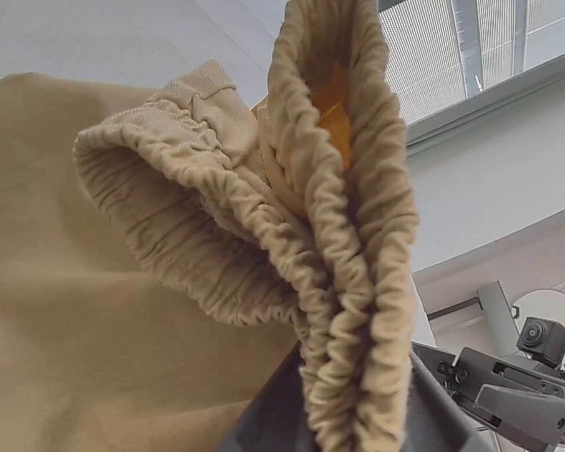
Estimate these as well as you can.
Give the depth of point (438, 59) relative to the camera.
1.44 meters.
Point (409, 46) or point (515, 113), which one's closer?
Point (409, 46).
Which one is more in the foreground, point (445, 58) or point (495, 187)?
Point (445, 58).
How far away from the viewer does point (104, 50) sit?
0.24 meters.
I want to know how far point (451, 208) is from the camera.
1.81 meters.
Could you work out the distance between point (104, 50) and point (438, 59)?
1.72 meters.
